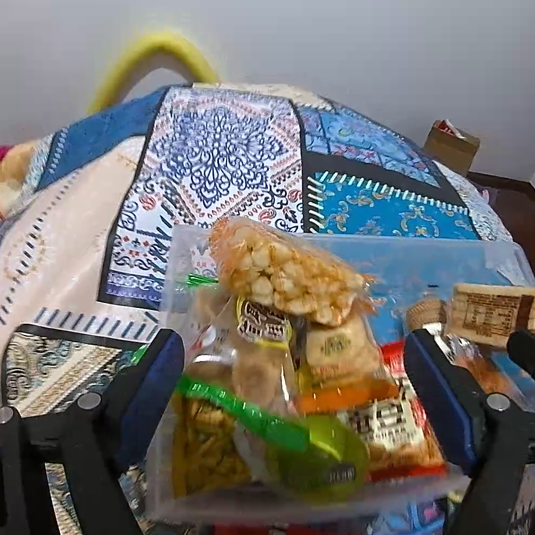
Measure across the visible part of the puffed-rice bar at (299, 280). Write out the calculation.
Real span ~ 9.6 cm
Edge pixels: (210, 247), (372, 308)
Apparent span = sqrt((372 - 210)**2 + (308 - 247)**2) = 173 px
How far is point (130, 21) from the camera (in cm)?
79.4
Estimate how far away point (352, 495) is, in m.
0.120
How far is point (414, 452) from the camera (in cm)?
15.5
